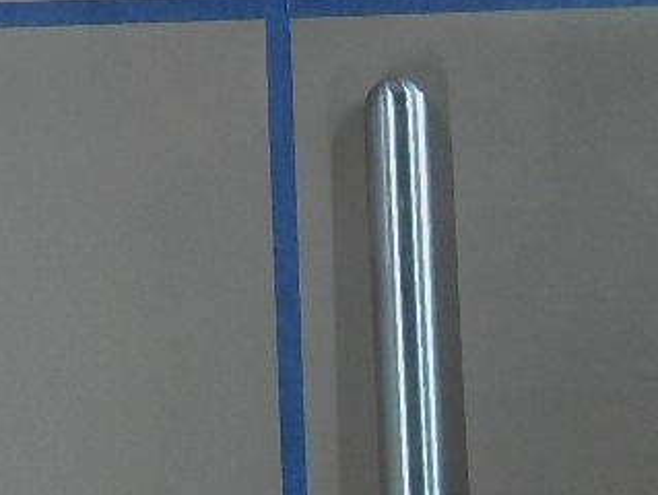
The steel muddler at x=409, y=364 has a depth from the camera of 36.9 centimetres.
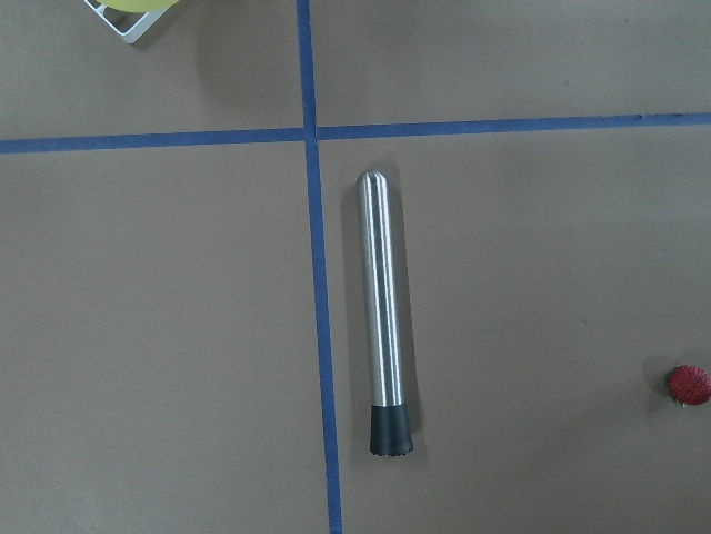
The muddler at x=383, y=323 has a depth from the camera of 38.2 centimetres.
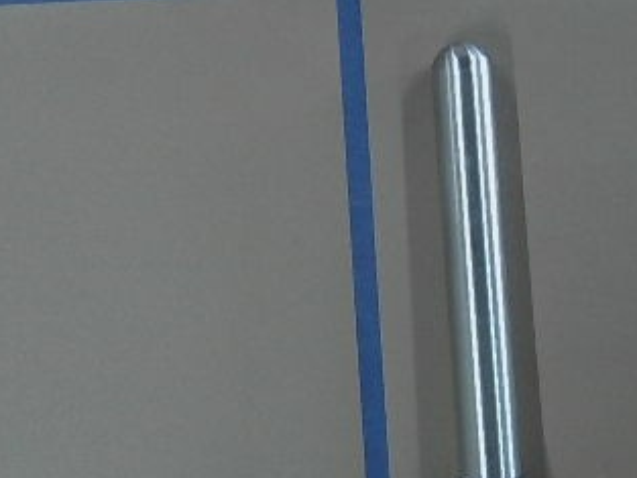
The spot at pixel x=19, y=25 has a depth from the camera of 38.7 centimetres.
